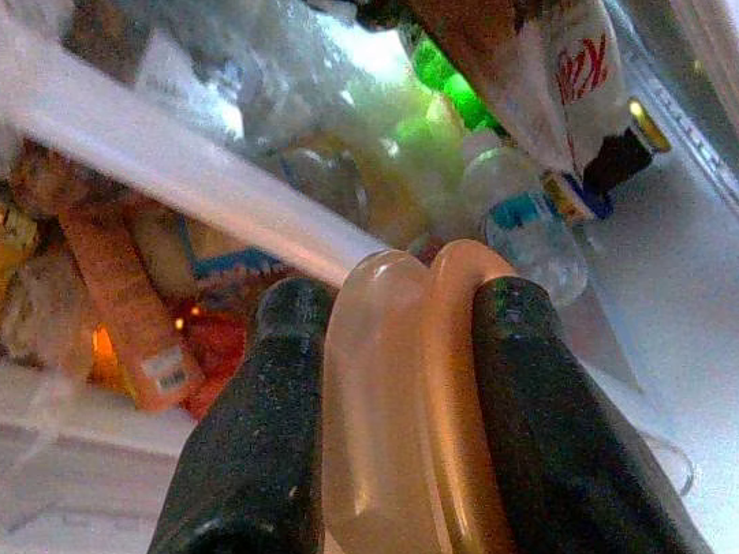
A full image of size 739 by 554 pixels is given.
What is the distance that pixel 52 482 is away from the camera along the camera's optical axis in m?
0.220

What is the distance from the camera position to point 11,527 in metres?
0.217

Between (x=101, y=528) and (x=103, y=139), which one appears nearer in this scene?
(x=103, y=139)

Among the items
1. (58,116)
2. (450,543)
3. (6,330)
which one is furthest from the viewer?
(6,330)

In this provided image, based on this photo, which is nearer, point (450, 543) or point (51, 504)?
point (450, 543)

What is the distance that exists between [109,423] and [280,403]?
200 mm

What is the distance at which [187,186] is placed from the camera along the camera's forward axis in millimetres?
167

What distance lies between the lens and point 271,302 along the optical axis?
9.0cm

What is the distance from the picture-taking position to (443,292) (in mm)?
91

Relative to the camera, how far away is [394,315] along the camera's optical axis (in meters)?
0.090

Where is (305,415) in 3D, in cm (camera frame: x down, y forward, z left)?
(1.6, 6.4, 0.7)

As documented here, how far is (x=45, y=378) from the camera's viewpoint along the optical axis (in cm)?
21.6

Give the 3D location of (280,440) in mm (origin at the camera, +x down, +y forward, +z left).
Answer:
(18, 61, 10)

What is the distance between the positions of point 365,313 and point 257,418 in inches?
1.23

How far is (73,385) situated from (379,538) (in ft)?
0.640

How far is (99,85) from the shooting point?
146 mm
